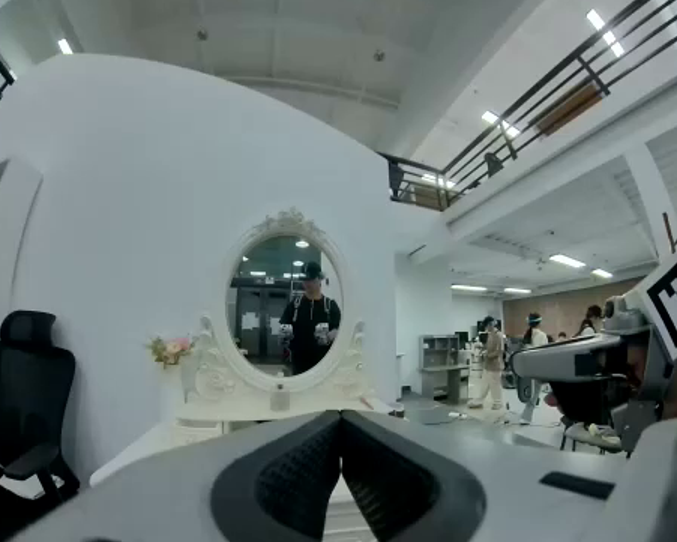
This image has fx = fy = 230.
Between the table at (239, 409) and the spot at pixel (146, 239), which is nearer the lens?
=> Looks like the table at (239, 409).
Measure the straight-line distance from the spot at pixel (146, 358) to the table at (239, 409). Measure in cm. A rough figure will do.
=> Straight line: 41 centimeters.
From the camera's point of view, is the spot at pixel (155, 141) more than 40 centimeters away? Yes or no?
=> yes
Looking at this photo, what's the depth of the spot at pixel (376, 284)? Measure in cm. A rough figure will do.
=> Somewhere near 98 centimeters.
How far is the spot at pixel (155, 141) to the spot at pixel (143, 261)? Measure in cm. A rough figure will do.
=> ~65 centimeters
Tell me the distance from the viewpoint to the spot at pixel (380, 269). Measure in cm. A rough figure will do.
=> It's about 101 centimeters away.
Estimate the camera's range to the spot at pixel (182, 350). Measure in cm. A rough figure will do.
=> That's 63 centimeters.
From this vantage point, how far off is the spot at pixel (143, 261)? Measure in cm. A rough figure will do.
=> Around 74 centimeters.
